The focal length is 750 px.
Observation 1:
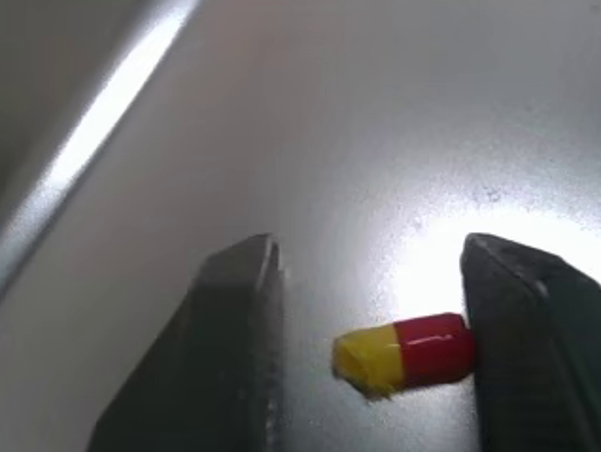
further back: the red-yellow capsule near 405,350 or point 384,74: Point 384,74.
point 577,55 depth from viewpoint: 12 cm.
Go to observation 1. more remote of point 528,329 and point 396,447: Point 396,447.
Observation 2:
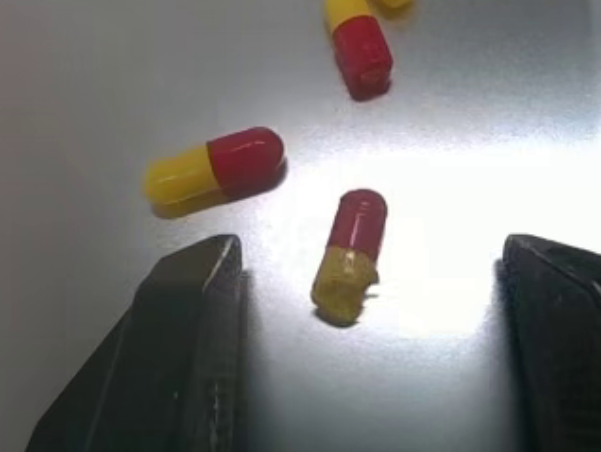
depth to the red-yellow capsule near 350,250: 11 cm.
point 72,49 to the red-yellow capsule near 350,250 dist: 6 cm.
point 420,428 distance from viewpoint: 10 cm.
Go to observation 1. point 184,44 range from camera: 13 cm.
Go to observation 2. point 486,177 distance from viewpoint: 11 cm.
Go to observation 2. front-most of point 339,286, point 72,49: Point 339,286.
